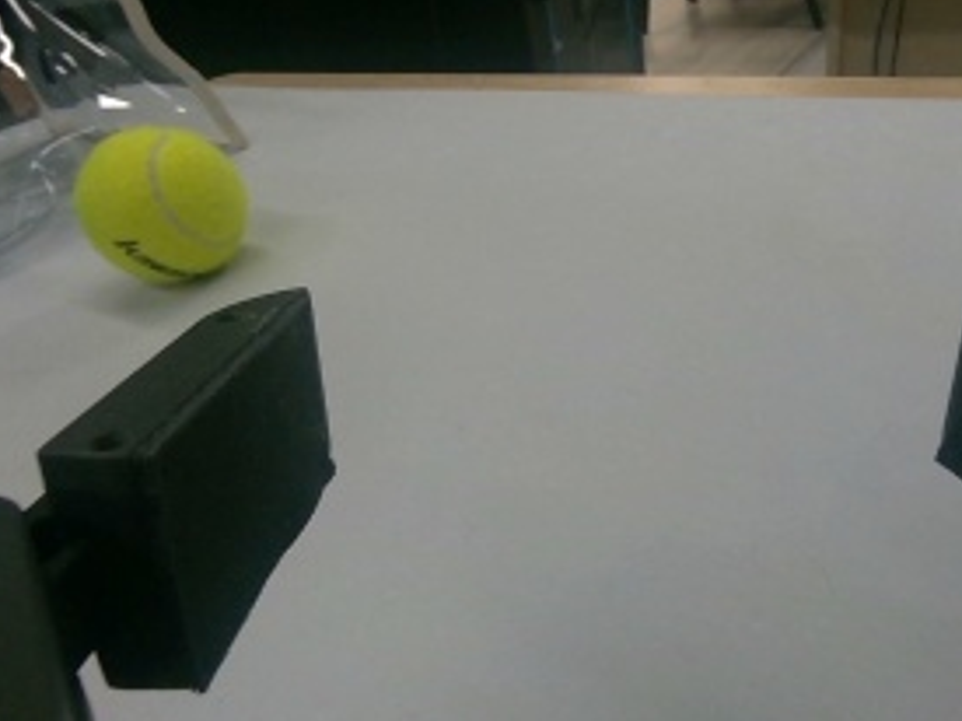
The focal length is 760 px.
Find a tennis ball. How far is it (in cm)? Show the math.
Position in the image: (159, 187)
Edges: (160, 127), (160, 281)
Size in pixels = 281 − 127 = 154 px
True size ≈ 6.5 cm
Depth = focal length × true size ÷ size in pixels = 760 × 6.5 ÷ 154 = 32.1 cm
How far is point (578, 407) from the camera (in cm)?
22.6
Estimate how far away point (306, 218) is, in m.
0.38
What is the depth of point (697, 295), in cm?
26.7
